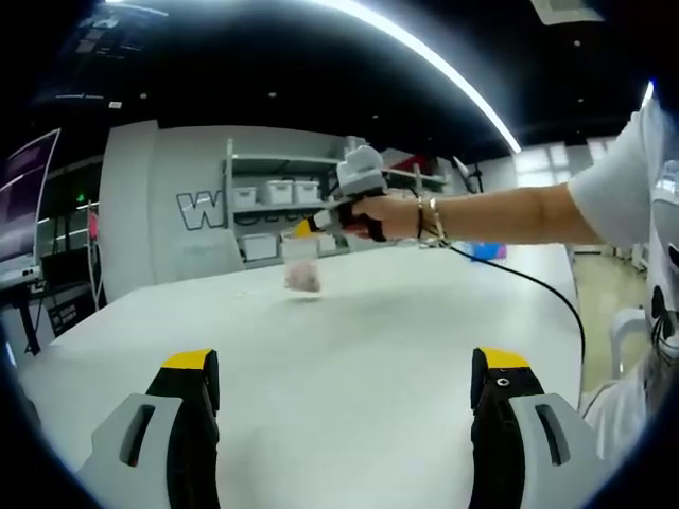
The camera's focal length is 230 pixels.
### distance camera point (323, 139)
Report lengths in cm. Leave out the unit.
359.9

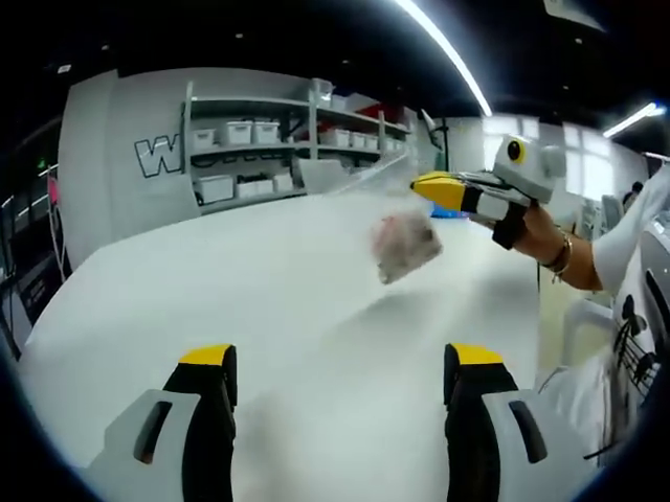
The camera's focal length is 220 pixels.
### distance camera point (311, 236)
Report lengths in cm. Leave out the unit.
51.3

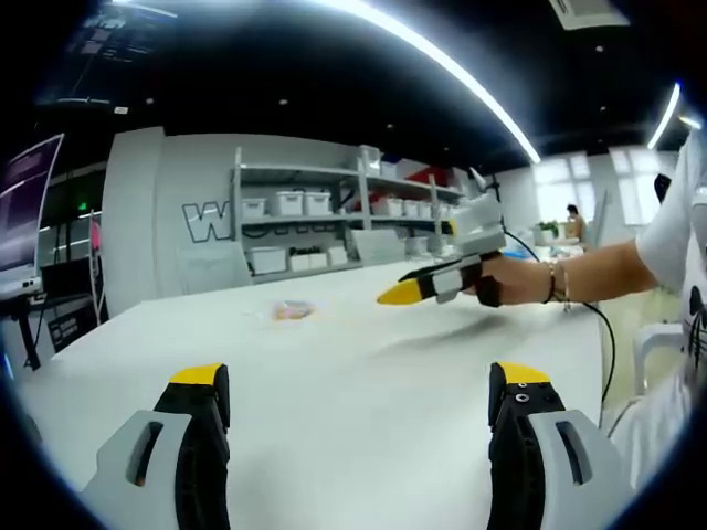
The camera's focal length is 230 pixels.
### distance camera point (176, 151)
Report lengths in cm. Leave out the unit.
210.4

